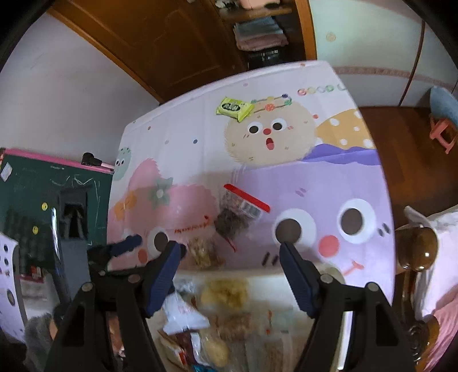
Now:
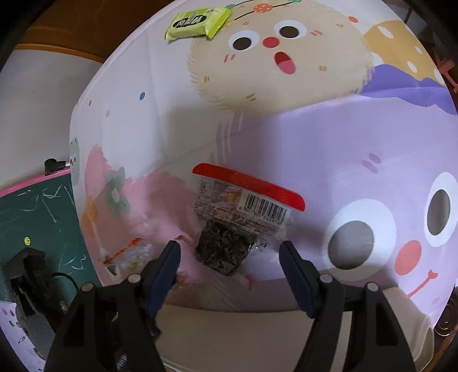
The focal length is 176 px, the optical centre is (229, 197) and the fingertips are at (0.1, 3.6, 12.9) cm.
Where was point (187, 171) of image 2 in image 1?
[215, 187]
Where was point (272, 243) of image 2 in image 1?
[251, 226]
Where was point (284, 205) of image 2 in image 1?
[260, 209]
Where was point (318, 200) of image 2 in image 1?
[275, 207]
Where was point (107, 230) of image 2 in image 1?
[141, 215]
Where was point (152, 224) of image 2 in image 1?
[184, 212]
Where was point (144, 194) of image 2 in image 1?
[183, 195]
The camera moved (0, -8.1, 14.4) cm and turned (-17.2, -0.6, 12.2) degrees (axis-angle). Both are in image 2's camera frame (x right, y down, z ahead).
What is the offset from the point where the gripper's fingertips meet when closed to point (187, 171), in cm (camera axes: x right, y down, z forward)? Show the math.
Match in image 1: (215, 187)
Lens distortion: small
Corrected for the turn = (215, 187) rotated by (17.2, 0.6, -12.2) degrees = (208, 135)
Shift in y = 135 - 171 = -36 px
Pixels from centre = 135 - 197 = -62 px
Depth = (focal length * move down - pixels from centre * move ahead) / shift = (176 * (-8.1) - (-62) * 14.4) / (-36) = (-1425.6 - (-892.8)) / (-36) = -532.8 / (-36) = 14.8 cm
Right of the camera = (x - centre x) * depth / focal length = (187 - 229) * 14.8 / 176 = -3.5 cm
Down from the camera = (y - centre y) * depth / focal length = (171 - 197) * 14.8 / 176 = -2.2 cm
Offset = (right, down, depth) - fingertips = (-3.5, -2.2, 14.8) - (0.1, 3.6, 12.9) = (-3.6, -5.8, 1.9) cm
Between the fingers? no
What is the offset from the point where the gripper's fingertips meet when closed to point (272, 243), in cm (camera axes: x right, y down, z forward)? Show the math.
Match in image 1: (251, 226)
Lens distortion: small
Corrected for the turn = (251, 226) rotated by (17.2, 0.6, -12.2) degrees = (253, 168)
Shift in y = 168 - 243 = -75 px
Pixels from centre = 168 - 197 = -29 px
Depth = (focal length * move down - pixels from centre * move ahead) / shift = (176 * (-8.1) - (-29) * 14.4) / (-75) = (-1425.6 - (-417.6)) / (-75) = -1008 / (-75) = 13.4 cm
Right of the camera: about 3.5 cm
Down from the camera: about 3.7 cm
Offset = (right, down, depth) - fingertips = (3.5, 3.7, 13.4) - (0.1, 3.6, 12.9) = (3.4, 0.1, 0.5) cm
Between the fingers? maybe
